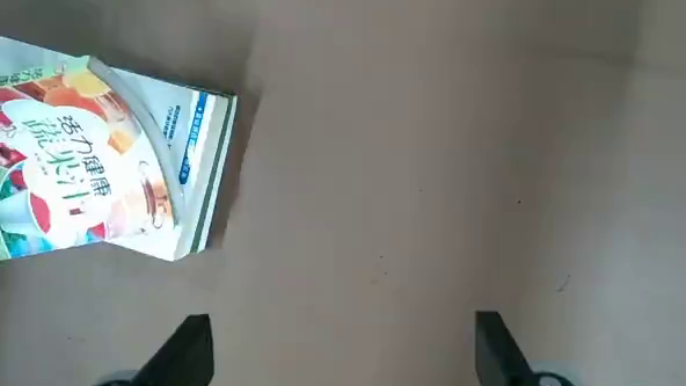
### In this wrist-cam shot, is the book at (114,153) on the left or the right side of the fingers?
Left

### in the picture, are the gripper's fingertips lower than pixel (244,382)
No

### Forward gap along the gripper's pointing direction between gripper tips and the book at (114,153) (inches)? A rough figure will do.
11 in

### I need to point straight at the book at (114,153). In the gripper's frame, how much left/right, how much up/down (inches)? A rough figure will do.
Left by 9 in, up by 1 in

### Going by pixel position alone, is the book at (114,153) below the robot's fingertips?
No

